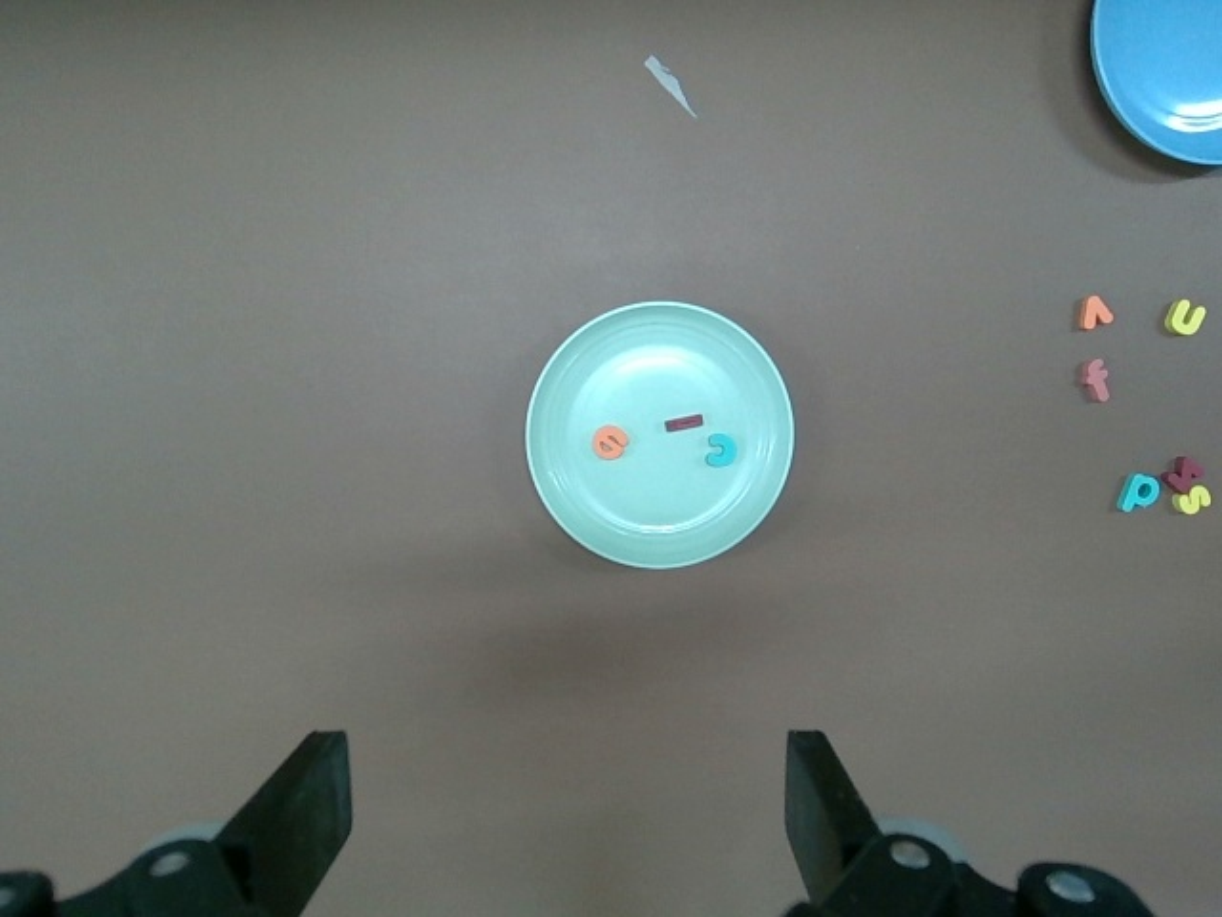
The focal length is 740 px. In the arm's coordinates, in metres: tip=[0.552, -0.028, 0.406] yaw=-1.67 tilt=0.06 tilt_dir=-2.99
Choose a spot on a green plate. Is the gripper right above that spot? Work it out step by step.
Green plate: at (659, 419)
Where the gripper would land: (595, 469)
Gap right in the image ≈ 0.050 m
Gap up in the image ≈ 0.037 m
Image right, in the arm's axes = (cos(yaw), sin(yaw)) = (cos(-1.67), sin(-1.67)) = (-0.099, -0.995)
Image up, in the arm's axes = (-sin(yaw), cos(yaw)) = (0.995, -0.099)
Move = gap right × image right + gap up × image up = 0.050 × (-0.099, -0.995) + 0.037 × (0.995, -0.099) = (0.032, -0.053) m
Target = tip + move = (0.552, -0.028) + (0.032, -0.053) = (0.584, -0.081) m
Length of the move = √(0.032² + (-0.053)²) = 0.062 m
Lined up (within 0.02 m)? 0.062 ≥ 0.02, so no
